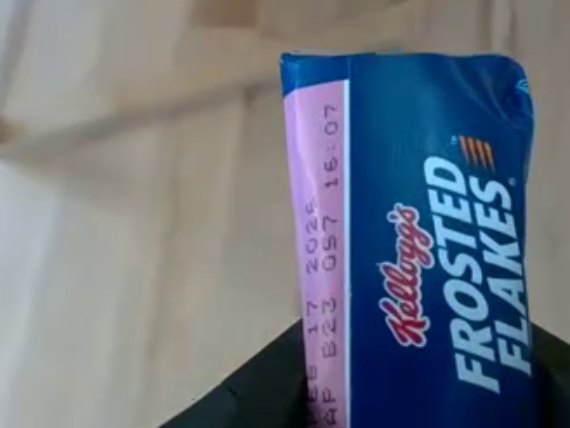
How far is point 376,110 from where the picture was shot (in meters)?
0.08

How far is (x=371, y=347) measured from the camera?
7.4 cm

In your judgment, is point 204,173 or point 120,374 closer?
point 120,374

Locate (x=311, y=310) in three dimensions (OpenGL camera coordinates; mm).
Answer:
(4, -14, -79)

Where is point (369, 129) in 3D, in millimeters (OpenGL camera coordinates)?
(13, 12, -83)

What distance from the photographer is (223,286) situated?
27.8 centimetres

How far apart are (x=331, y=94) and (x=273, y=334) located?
7.66 inches

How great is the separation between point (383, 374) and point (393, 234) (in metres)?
0.02

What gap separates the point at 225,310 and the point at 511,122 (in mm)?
210

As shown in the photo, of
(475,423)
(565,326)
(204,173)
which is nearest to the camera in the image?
(475,423)

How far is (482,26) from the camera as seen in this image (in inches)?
11.75

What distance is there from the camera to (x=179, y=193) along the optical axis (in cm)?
29.9

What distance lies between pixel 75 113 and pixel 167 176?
6.5 centimetres

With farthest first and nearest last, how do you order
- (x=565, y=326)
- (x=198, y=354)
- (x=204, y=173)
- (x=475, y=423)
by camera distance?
1. (x=204, y=173)
2. (x=198, y=354)
3. (x=565, y=326)
4. (x=475, y=423)

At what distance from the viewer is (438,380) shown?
72 millimetres

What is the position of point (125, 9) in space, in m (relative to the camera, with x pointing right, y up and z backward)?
(-0.089, 0.117, -0.345)

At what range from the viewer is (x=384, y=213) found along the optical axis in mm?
79

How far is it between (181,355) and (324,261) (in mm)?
207

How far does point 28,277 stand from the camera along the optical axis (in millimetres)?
299

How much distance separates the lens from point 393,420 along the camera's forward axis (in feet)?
0.23

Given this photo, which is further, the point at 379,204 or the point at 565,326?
the point at 565,326

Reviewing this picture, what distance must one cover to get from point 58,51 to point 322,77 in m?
0.30

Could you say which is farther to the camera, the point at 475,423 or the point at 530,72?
the point at 530,72
